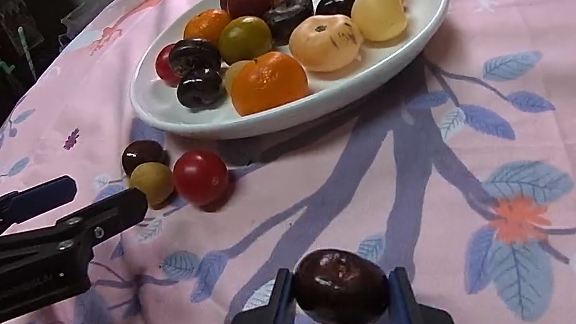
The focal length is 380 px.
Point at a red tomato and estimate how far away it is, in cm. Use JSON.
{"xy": [201, 175], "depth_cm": 18.9}
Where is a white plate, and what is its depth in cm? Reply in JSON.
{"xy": [153, 101], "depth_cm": 25.8}
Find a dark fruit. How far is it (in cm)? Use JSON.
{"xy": [343, 291], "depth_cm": 11.0}
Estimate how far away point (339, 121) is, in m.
0.215
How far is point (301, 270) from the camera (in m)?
0.118
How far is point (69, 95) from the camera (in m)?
0.385
